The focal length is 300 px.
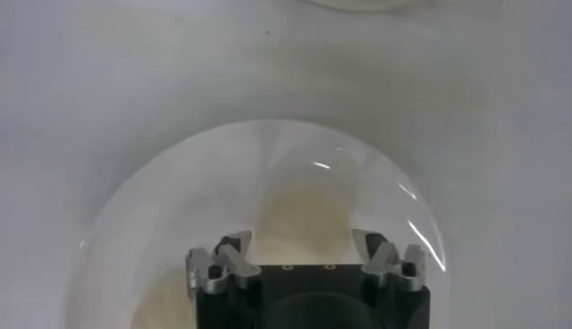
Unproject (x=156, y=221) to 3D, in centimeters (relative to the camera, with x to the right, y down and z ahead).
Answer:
(-10.4, 4.2, 23.1)

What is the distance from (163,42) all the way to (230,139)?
0.093 metres

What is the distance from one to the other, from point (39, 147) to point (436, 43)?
0.346 meters

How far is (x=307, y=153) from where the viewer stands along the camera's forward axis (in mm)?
250

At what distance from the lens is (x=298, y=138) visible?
24.6cm

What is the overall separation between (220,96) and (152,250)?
13.5 centimetres

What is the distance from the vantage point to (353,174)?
0.258 metres

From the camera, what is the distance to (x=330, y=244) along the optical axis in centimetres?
25.8

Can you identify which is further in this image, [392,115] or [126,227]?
[392,115]

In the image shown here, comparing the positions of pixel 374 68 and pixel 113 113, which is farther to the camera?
pixel 374 68

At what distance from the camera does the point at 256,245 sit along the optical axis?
9.73 inches

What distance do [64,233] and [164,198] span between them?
7.8cm

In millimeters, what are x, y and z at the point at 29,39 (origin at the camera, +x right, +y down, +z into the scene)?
(-193, -95, 218)

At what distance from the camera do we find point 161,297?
0.236 meters

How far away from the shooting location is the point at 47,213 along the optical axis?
0.221 metres

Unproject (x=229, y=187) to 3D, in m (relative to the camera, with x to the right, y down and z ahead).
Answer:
(-0.049, 0.016, 0.242)

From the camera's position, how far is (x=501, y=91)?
0.295m

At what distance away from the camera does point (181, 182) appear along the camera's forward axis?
0.765 feet

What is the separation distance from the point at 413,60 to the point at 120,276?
31.1 cm

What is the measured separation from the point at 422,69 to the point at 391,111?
0.051m

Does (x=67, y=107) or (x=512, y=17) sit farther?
(x=512, y=17)
